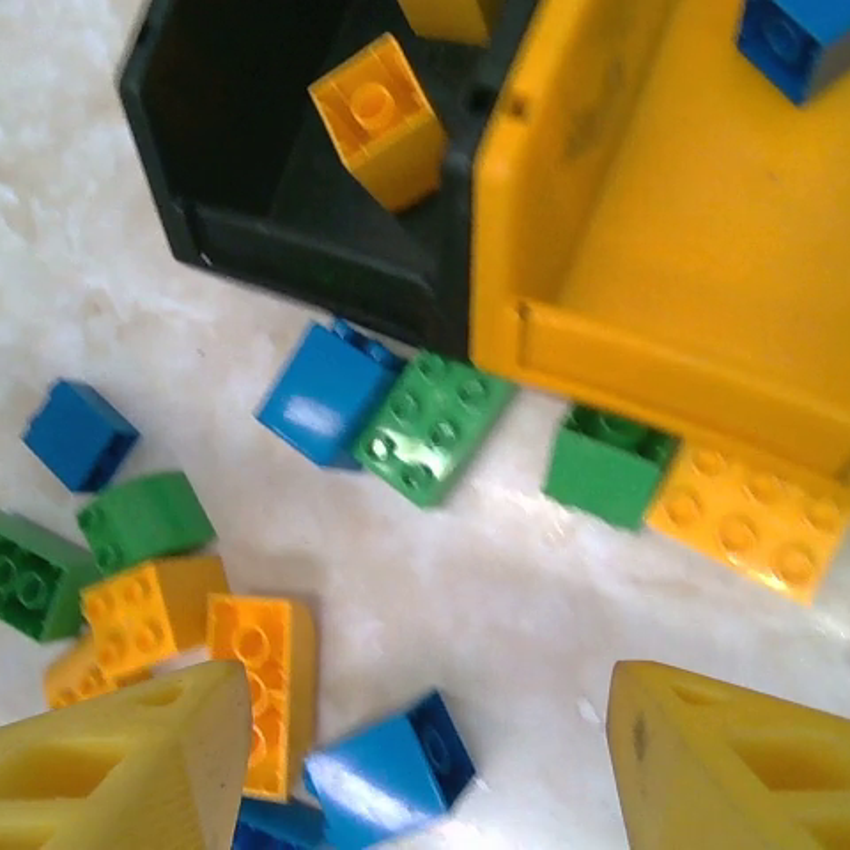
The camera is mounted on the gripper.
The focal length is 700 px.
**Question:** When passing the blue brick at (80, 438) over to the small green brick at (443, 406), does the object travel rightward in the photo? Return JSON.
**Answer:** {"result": "yes"}

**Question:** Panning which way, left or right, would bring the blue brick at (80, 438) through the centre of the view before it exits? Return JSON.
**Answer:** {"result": "left"}

